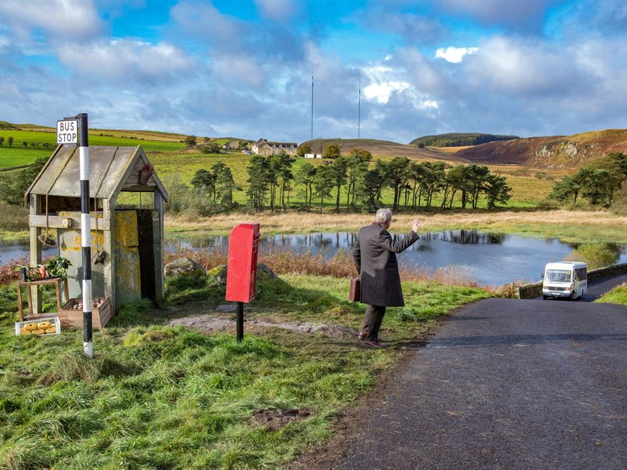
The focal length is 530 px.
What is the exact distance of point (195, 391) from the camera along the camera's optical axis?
219 inches

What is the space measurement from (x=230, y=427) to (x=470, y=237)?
54990 millimetres

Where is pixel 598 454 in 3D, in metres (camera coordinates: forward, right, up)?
(4.41, 2.39, -1.84)

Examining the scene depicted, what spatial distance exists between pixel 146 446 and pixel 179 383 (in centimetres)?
149

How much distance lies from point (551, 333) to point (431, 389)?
4469mm

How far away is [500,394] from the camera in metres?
5.88

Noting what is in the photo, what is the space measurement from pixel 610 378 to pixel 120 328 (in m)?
7.01

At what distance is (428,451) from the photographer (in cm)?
440

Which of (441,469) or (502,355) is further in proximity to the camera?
(502,355)

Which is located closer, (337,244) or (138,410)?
(138,410)

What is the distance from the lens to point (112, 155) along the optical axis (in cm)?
972

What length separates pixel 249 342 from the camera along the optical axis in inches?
286

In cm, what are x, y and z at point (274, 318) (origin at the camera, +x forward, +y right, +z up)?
(955, -70, -150)

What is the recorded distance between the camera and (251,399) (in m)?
5.35

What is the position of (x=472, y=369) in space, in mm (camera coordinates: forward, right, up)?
(6835, 2062, -1749)

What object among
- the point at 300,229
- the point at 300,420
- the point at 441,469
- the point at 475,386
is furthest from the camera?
the point at 300,229

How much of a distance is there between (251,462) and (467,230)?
205 ft

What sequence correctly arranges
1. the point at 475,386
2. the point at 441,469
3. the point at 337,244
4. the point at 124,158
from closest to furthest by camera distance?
the point at 441,469
the point at 475,386
the point at 124,158
the point at 337,244

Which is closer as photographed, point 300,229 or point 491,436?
point 491,436

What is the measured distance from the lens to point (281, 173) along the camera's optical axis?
260ft

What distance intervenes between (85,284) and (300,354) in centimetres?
286

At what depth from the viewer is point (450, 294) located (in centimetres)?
1407

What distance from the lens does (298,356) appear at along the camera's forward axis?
7.12m
